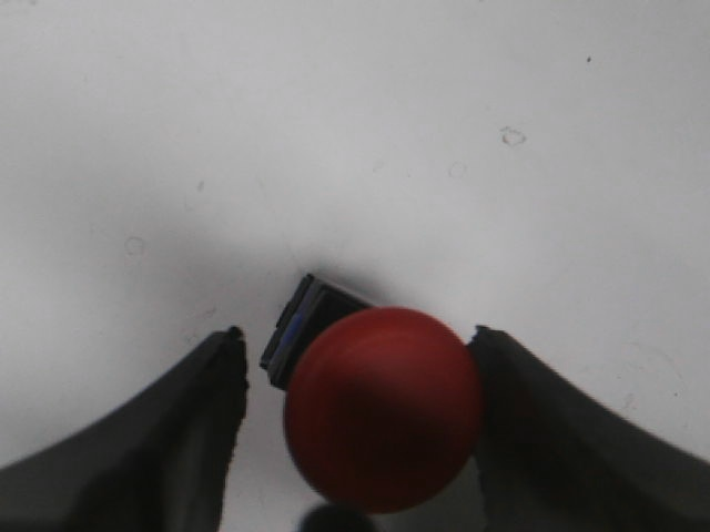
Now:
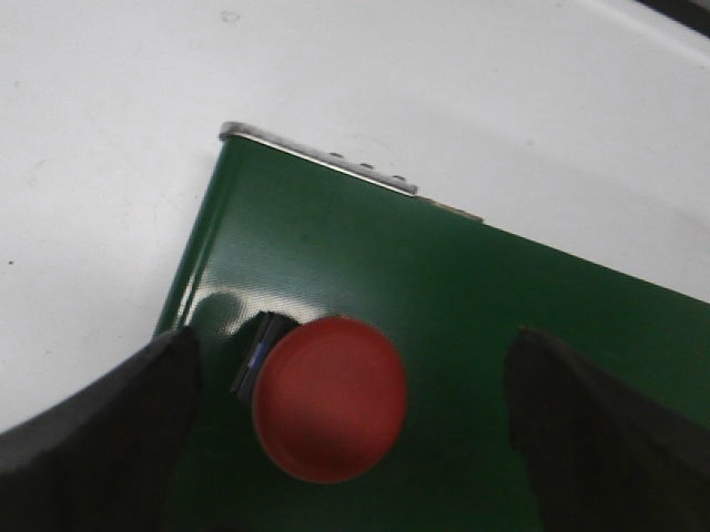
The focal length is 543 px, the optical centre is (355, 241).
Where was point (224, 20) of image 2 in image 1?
[504, 141]
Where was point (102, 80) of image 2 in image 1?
[318, 204]
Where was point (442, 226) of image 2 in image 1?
out of view
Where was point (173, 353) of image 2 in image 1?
on the gripper
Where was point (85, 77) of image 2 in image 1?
[296, 195]
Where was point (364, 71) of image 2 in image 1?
[671, 250]
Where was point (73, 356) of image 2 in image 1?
out of view
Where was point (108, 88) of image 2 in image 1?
[323, 217]
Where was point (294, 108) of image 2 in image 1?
[566, 289]
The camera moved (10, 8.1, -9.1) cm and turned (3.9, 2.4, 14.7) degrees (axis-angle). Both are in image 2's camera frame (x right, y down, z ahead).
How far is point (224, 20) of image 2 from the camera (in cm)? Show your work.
In image 1: (504, 141)
Lens distortion: small
With the camera's turn undone = (504, 141) rotated by (-3.9, -2.4, -14.7) degrees = (454, 148)
Parallax in x = 454 - 224 = 230 px
Pixels from centre = 454 - 355 = 99 px
Depth = (focal length × move right - pixels from centre × move ahead) / parallax = (543 × 10 - 99 × (-9.1)) / 230 = (5430 - (-900.9)) / 230 = 6330.9 / 230 = 27.5 cm
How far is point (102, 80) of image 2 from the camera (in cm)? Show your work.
In image 1: (318, 204)
Lens distortion: small
With the camera's turn undone = (318, 204) rotated by (-3.9, -2.4, -14.7) degrees = (292, 254)
Parallax in x = 292 - 102 = 190 px
Pixels from centre = 292 - 355 = -63 px
Depth = (focal length × move right - pixels from centre × move ahead) / parallax = (543 × 10 - (-63) × (-9.1)) / 190 = (5430 - 573.3) / 190 = 4856.7 / 190 = 25.6 cm
